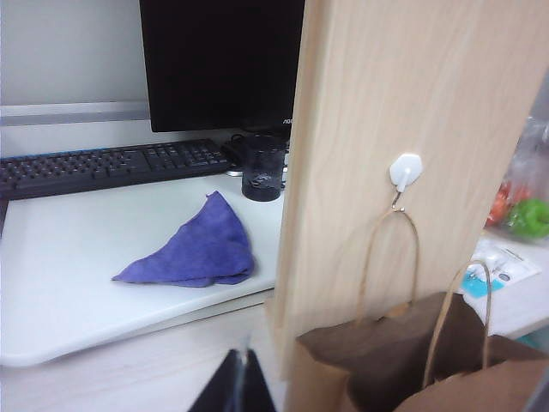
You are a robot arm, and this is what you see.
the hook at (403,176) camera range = 33.6 cm.
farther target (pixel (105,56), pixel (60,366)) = Pixel (105,56).
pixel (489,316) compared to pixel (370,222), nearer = Pixel (370,222).
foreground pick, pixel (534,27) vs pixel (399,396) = Pixel (534,27).
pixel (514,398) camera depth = 35.3 cm.
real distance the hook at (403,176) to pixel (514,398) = 22.7 cm.
